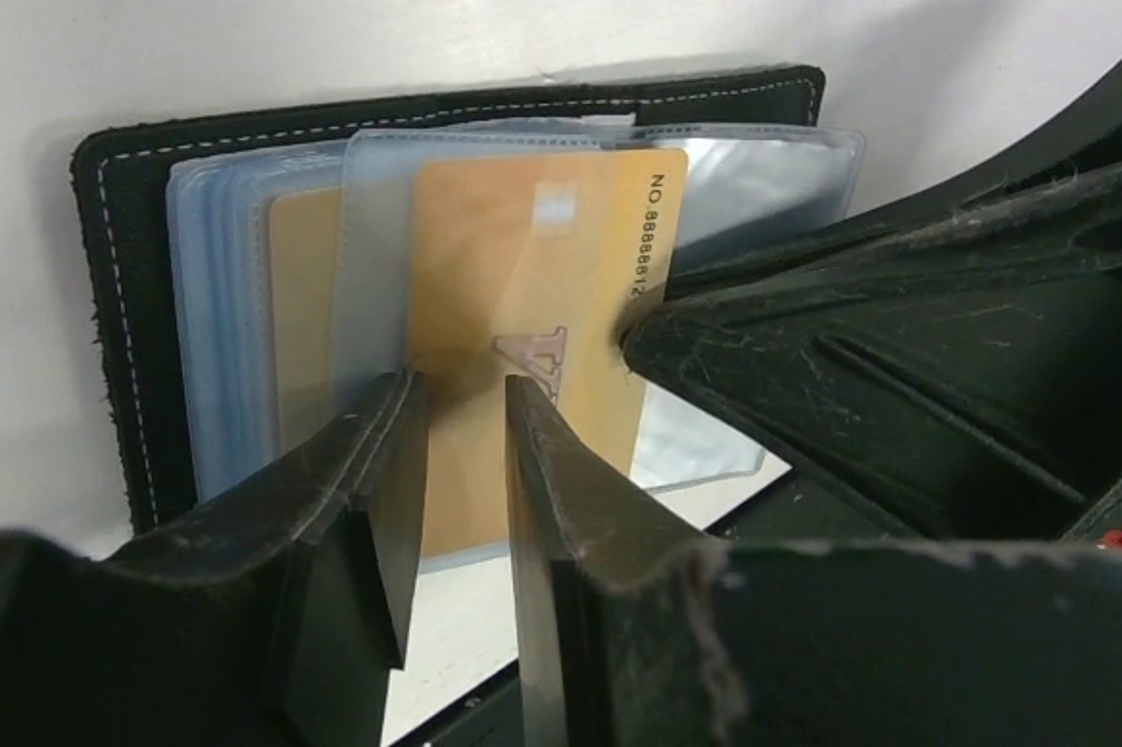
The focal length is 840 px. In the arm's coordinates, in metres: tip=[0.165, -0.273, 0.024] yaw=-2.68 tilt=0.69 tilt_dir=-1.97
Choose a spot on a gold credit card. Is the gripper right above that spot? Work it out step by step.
Gold credit card: pixel (544, 229)
Where the gripper would land: (444, 374)
Offset right in the picture ≈ 0.021 m
Offset up in the picture ≈ 0.026 m
Picture right, in the arm's axes = (cos(yaw), sin(yaw)) = (cos(-2.68), sin(-2.68)) = (-0.895, -0.445)
Picture up, in the arm's axes = (-sin(yaw), cos(yaw)) = (0.445, -0.895)
Move = offset right × picture right + offset up × picture up = 0.021 × (-0.895, -0.445) + 0.026 × (0.445, -0.895) = (-0.007, -0.033) m
Goal = tip + move = (0.165, -0.273) + (-0.007, -0.033) = (0.158, -0.306) m
Distance to move = √((-0.007)² + (-0.033)²) = 0.034 m
Lined up (within 0.02 m)? 0.034 ≥ 0.02, so no
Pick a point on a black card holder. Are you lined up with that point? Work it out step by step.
Black card holder: pixel (125, 160)
Where the gripper would land: (444, 374)
Offset right in the picture ≈ -0.045 m
Offset up in the picture ≈ 0.046 m
Picture right, in the arm's axes = (cos(yaw), sin(yaw)) = (cos(-2.68), sin(-2.68)) = (-0.895, -0.445)
Picture up, in the arm's axes = (-sin(yaw), cos(yaw)) = (0.445, -0.895)
Move = offset right × picture right + offset up × picture up = -0.045 × (-0.895, -0.445) + 0.046 × (0.445, -0.895) = (0.061, -0.021) m
Goal = tip + move = (0.165, -0.273) + (0.061, -0.021) = (0.226, -0.294) m
Distance to move = √(0.061² + (-0.021)²) = 0.065 m
Lined up (within 0.02 m)? 0.065 ≥ 0.02, so no
